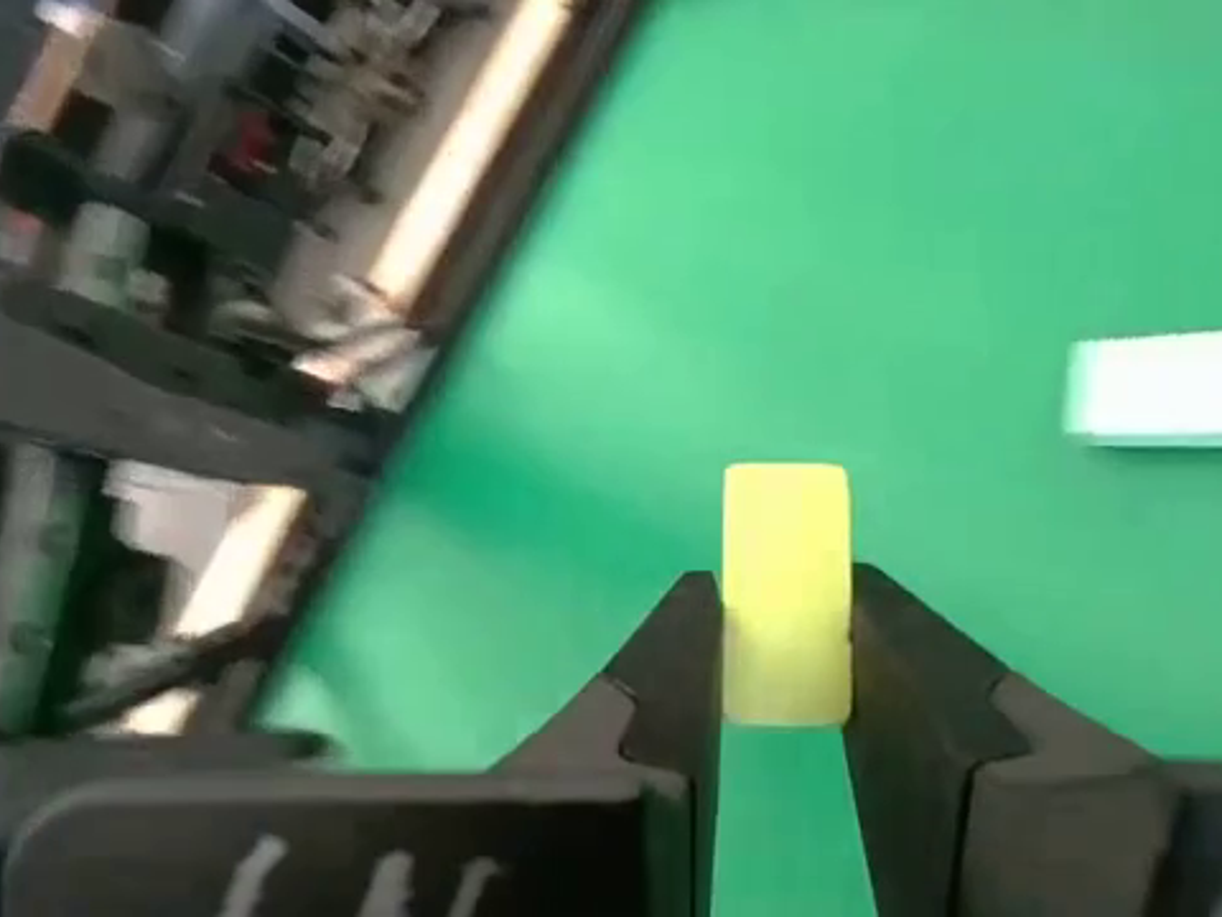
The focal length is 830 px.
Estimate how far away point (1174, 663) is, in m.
0.217
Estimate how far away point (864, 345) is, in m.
0.322
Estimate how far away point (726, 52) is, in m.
0.453
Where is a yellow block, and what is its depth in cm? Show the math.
Pixel: (785, 571)
Opposite edges: (786, 464), (786, 724)
Apparent size = 724 - 464 = 260 px
Physical size ≈ 3.1 cm
Distance = focal length * physical size / apparent size = 830 * 3.1 / 260 = 9.9 cm
